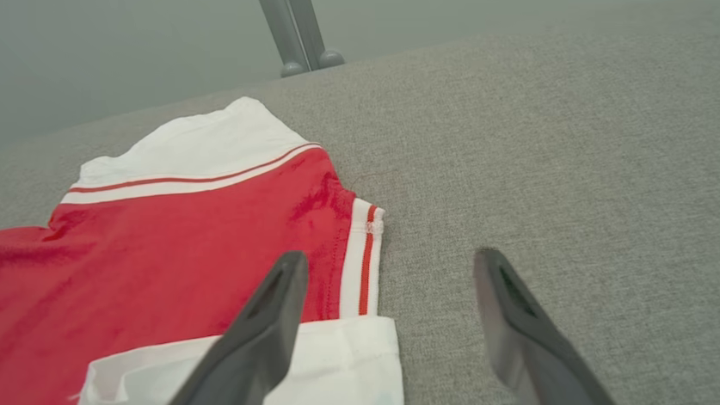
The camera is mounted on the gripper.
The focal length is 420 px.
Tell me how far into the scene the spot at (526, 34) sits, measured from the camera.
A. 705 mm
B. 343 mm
B
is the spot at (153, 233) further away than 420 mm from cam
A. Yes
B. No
B
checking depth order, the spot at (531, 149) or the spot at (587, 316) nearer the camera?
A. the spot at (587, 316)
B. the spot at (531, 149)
A
